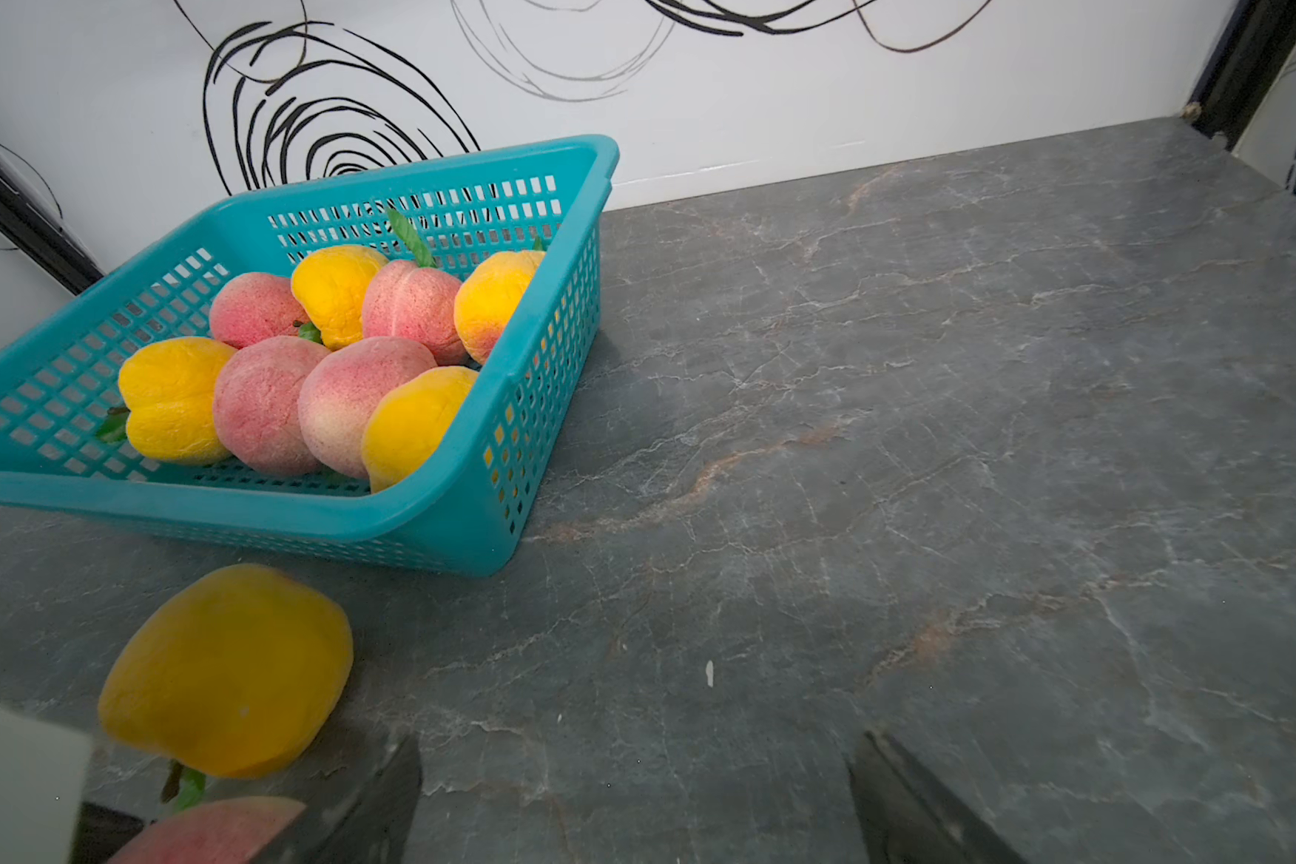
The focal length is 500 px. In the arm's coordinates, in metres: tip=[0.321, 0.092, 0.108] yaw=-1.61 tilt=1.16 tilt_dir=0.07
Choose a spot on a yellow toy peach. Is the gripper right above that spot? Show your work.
Yellow toy peach: pixel (491, 292)
Spot straight below the gripper: (725, 776)
Offset right in the image ≈ -0.105 m
Offset up in the image ≈ 0.212 m
Image right, in the arm's axes = (cos(yaw), sin(yaw)) = (cos(-1.61), sin(-1.61)) = (-0.039, -0.999)
Image up, in the arm's axes = (-sin(yaw), cos(yaw)) = (0.999, -0.039)
Move = offset right · image right + offset up · image up = -0.105 · (-0.039, -0.999) + 0.212 · (0.999, -0.039) = (0.216, 0.097) m
New position = tip + move = (0.321, 0.092) + (0.216, 0.097) = (0.537, 0.189) m
Length of the move = √(0.216² + 0.097²) = 0.237 m
Lined up (within 0.02 m)? 0.237 ≥ 0.02, so no
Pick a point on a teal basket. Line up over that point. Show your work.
Teal basket: pixel (52, 381)
Spot straight below the gripper: (725, 776)
Offset right in the image ≈ -0.386 m
Offset up in the image ≈ 0.188 m
Image right, in the arm's axes = (cos(yaw), sin(yaw)) = (cos(-1.61), sin(-1.61)) = (-0.039, -0.999)
Image up, in the arm's axes = (-sin(yaw), cos(yaw)) = (0.999, -0.039)
Move = offset right · image right + offset up · image up = -0.386 · (-0.039, -0.999) + 0.188 · (0.999, -0.039) = (0.203, 0.378) m
New position = tip + move = (0.321, 0.092) + (0.203, 0.378) = (0.524, 0.470) m
Length of the move = √(0.203² + 0.378²) = 0.429 m
Lined up before the move (within 0.02 m)? 0.429 ≥ 0.02, so no
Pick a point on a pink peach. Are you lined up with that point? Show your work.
Pink peach: pixel (407, 307)
Spot straight below the gripper: (725, 776)
Offset right in the image ≈ -0.166 m
Offset up in the image ≈ 0.224 m
Image right, in the arm's axes = (cos(yaw), sin(yaw)) = (cos(-1.61), sin(-1.61)) = (-0.039, -0.999)
Image up, in the arm's axes = (-sin(yaw), cos(yaw)) = (0.999, -0.039)
Move = offset right · image right + offset up · image up = -0.166 · (-0.039, -0.999) + 0.224 · (0.999, -0.039) = (0.230, 0.157) m
New position = tip + move = (0.321, 0.092) + (0.230, 0.157) = (0.551, 0.249) m
Length of the move = √(0.230² + 0.157²) = 0.278 m
Lined up (within 0.02 m)? 0.278 ≥ 0.02, so no
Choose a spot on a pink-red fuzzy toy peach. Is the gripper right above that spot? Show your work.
Pink-red fuzzy toy peach: pixel (353, 378)
Spot straight below the gripper: (725, 776)
Offset right in the image ≈ -0.167 m
Offset up in the image ≈ 0.156 m
Image right, in the arm's axes = (cos(yaw), sin(yaw)) = (cos(-1.61), sin(-1.61)) = (-0.039, -0.999)
Image up, in the arm's axes = (-sin(yaw), cos(yaw)) = (0.999, -0.039)
Move = offset right · image right + offset up · image up = -0.167 · (-0.039, -0.999) + 0.156 · (0.999, -0.039) = (0.162, 0.161) m
New position = tip + move = (0.321, 0.092) + (0.162, 0.161) = (0.483, 0.253) m
Length of the move = √(0.162² + 0.161²) = 0.228 m
Lined up (within 0.02 m)? 0.228 ≥ 0.02, so no
